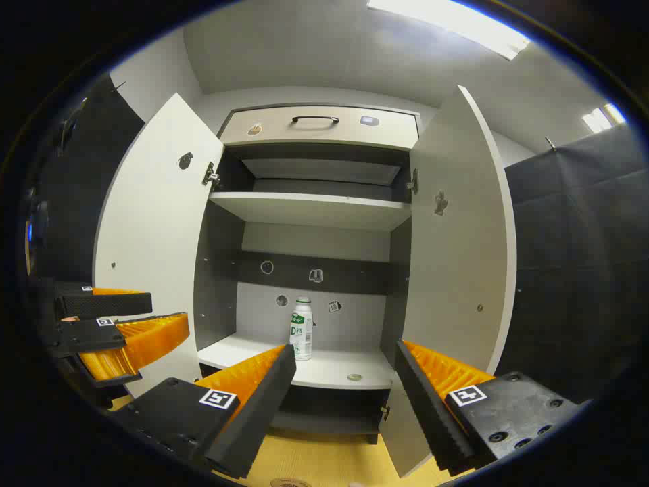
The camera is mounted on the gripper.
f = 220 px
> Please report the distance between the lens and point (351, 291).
Roughly 25.3 in.
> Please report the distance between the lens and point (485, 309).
Roughly 6.5 in.
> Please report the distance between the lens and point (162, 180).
Roughly 11.4 in.
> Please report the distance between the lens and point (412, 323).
Roughly 13.8 in.
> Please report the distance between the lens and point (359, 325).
Roughly 24.5 in.
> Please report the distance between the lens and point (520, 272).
Roughly 26.2 in.
